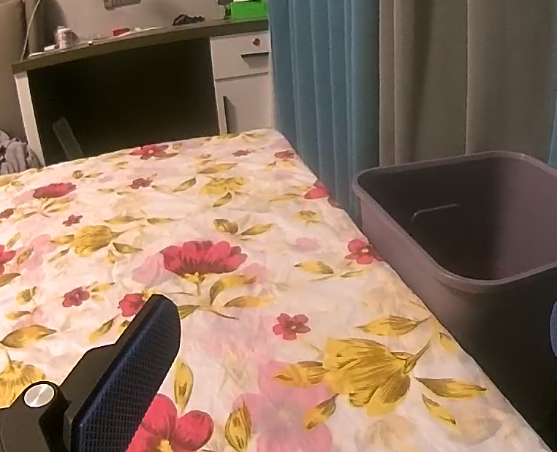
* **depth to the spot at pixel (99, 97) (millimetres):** 1703
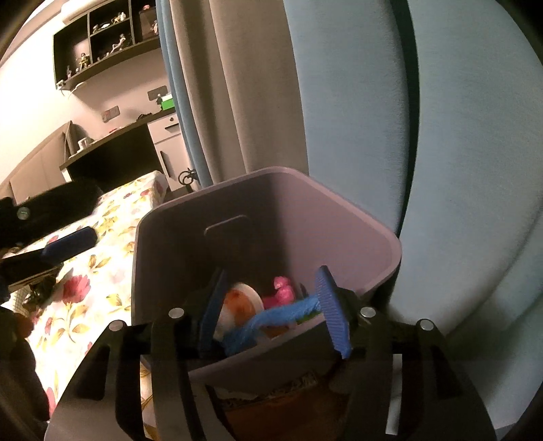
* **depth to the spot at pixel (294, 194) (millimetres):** 303
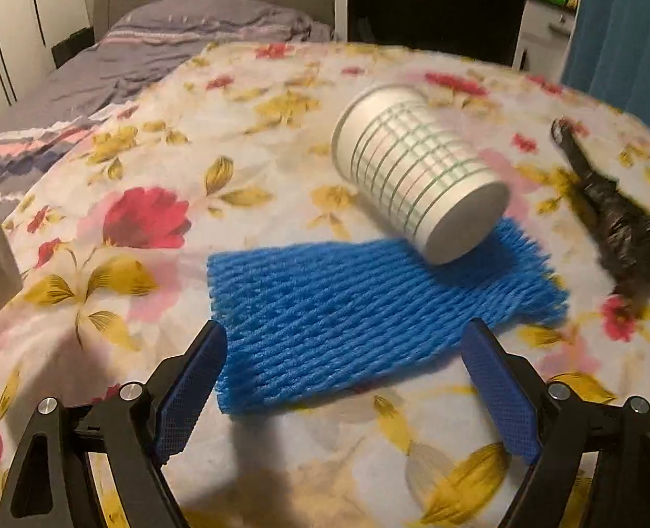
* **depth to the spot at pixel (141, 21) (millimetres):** 1071
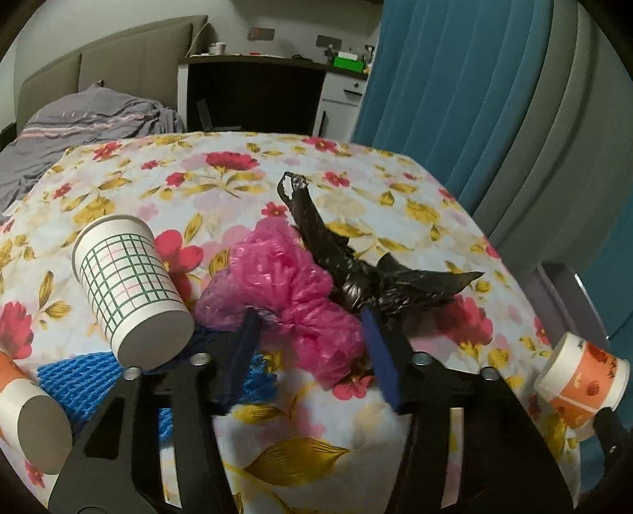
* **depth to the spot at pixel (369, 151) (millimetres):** 459
